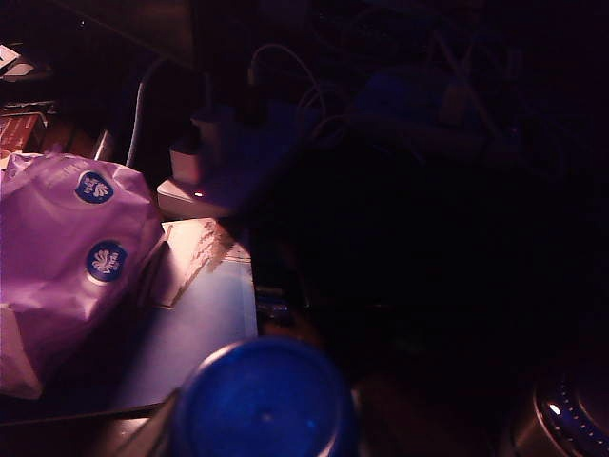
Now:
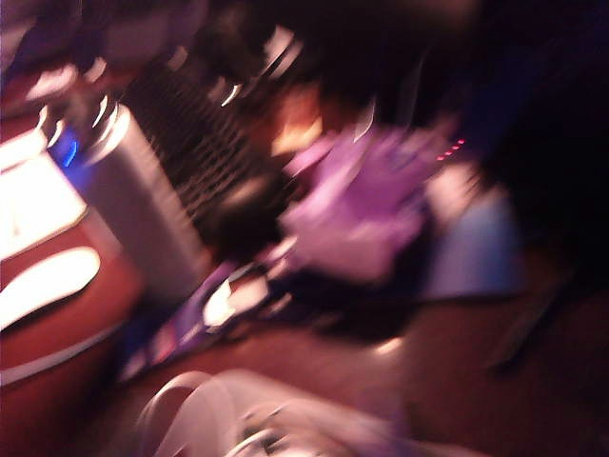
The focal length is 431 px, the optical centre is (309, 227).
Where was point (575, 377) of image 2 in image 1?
out of view
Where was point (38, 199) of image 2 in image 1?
out of view
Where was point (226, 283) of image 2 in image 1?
out of view
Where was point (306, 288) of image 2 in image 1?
out of view
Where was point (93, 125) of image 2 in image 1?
out of view
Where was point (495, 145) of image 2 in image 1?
[256, 190]
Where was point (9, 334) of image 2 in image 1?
out of view
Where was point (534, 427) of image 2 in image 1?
out of view
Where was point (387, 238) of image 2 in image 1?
[29, 313]
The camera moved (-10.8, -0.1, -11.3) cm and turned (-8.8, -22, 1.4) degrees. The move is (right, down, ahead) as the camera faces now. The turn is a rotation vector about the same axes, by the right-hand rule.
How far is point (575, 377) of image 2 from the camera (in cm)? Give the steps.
In image 1: out of view, so can't triangulate
Depth by eye ~ 32.1 cm
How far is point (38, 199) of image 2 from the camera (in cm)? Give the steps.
In image 1: out of view, so can't triangulate
Depth by eye ~ 61.3 cm
